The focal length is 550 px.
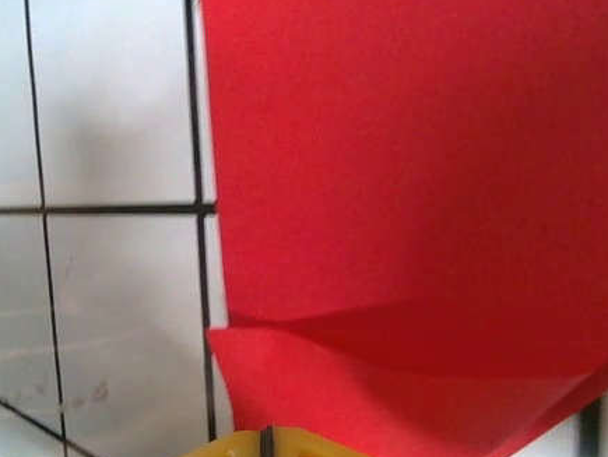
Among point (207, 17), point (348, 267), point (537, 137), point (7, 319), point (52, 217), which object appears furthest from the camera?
point (7, 319)

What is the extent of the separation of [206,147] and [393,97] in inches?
2.32

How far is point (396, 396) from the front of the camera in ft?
0.396

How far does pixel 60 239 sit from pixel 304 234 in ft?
0.410

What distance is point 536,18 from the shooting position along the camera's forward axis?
98mm

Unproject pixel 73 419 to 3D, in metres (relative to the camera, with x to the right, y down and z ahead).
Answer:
(-0.097, 0.080, 0.220)

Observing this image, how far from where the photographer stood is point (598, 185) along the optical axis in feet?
0.307

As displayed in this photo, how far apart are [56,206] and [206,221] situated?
91 mm

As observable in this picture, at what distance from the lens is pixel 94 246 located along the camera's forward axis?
19.6 centimetres

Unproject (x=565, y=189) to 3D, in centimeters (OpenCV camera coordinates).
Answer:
(4.4, -0.6, 9.7)

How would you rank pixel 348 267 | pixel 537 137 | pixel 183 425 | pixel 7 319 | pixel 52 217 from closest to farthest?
pixel 537 137 → pixel 348 267 → pixel 183 425 → pixel 52 217 → pixel 7 319

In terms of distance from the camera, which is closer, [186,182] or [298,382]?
[298,382]

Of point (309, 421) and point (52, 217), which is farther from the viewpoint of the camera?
point (52, 217)

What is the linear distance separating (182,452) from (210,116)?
0.348ft

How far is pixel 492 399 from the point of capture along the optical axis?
10.7 cm

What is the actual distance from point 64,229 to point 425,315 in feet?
0.502

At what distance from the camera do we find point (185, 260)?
0.163m

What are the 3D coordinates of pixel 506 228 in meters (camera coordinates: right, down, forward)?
(0.036, 0.000, 0.103)

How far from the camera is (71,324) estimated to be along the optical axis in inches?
8.37

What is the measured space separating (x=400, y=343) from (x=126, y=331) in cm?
10.8

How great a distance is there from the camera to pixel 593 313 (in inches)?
3.75

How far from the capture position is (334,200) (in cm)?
12.7

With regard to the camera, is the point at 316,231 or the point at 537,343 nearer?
the point at 537,343
